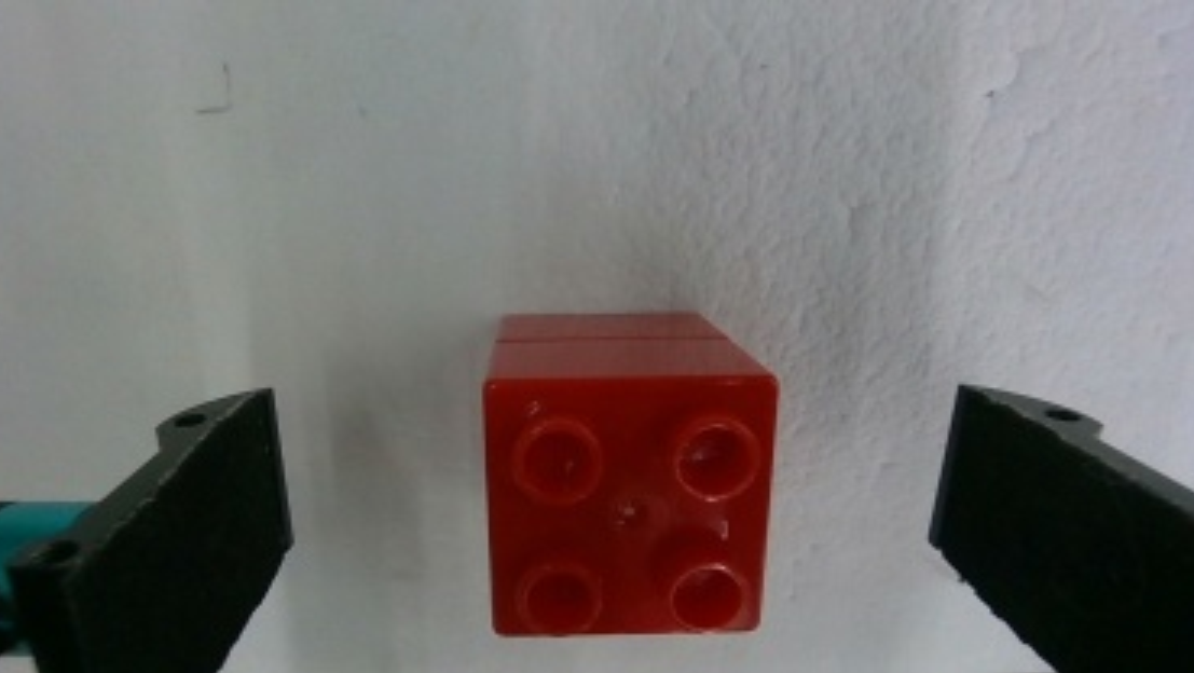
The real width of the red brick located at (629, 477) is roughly 3 cm.
